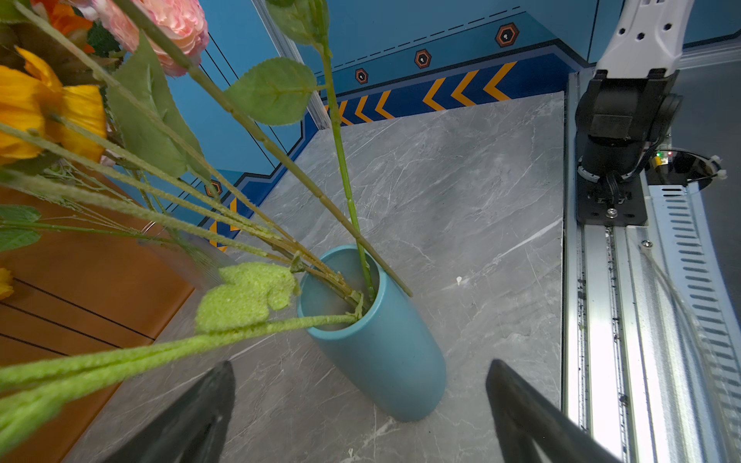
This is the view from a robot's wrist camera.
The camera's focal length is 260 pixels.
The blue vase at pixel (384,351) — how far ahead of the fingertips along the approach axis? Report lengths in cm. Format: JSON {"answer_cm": 6.8}
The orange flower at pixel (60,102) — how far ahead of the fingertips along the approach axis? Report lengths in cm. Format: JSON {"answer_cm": 8.7}
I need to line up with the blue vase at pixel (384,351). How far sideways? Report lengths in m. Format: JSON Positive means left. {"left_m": -0.018}
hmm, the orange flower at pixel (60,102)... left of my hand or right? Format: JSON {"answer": "left"}
